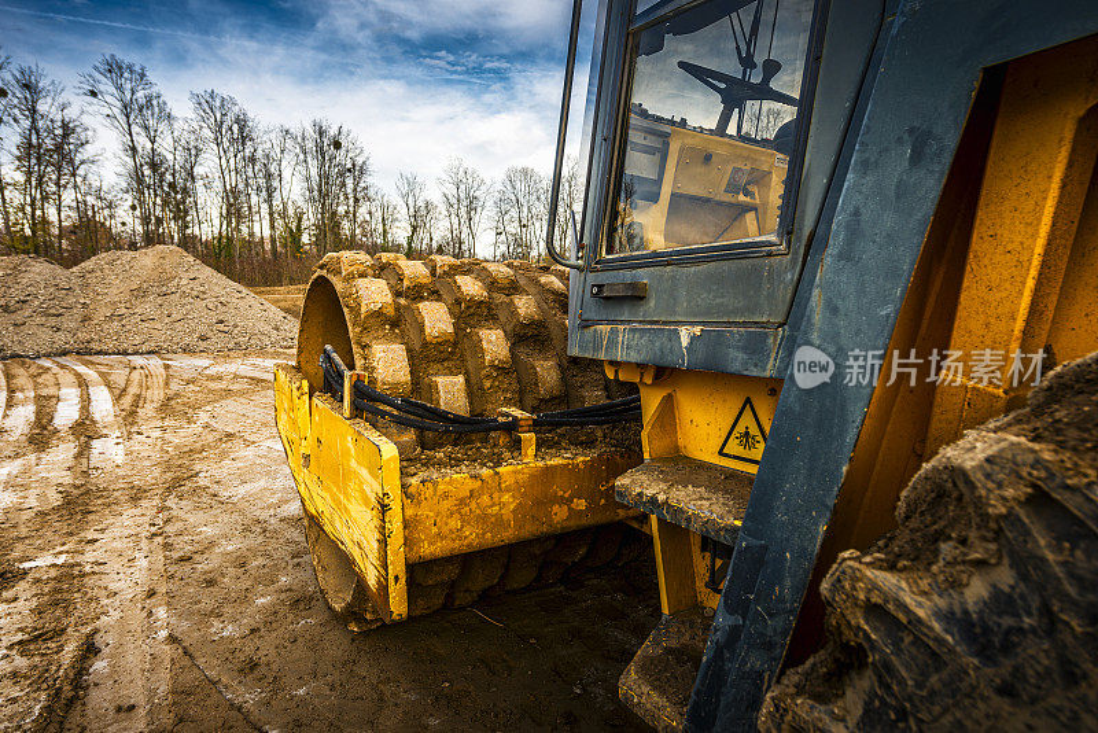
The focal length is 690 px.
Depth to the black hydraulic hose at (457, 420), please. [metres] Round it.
2.45 m

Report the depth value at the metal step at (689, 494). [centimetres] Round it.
172 cm

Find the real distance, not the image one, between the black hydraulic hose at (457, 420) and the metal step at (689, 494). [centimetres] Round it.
101 cm

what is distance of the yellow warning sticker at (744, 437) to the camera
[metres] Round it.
1.83 m

